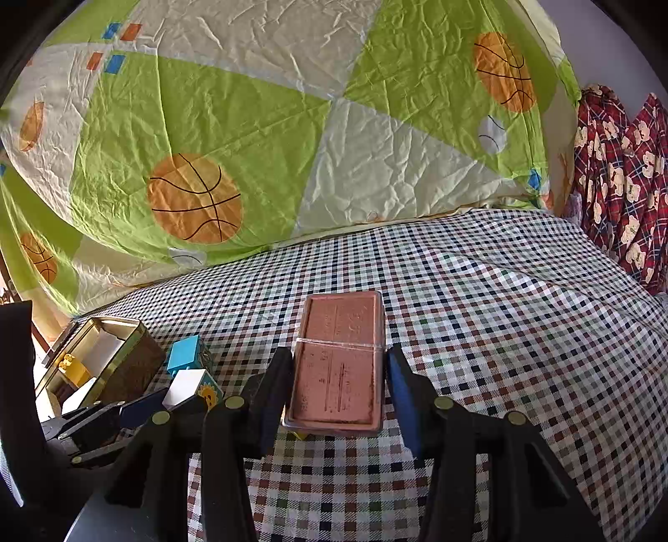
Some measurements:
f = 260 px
Q: Quick check: width of the copper-coloured flat case?
A: 4.1 centimeters
Q: need distance the white block at (186,386) to the copper-coloured flat case at (339,363)
A: 13.4 centimeters
Q: Camera-to-copper-coloured flat case range?
A: 11.2 centimeters
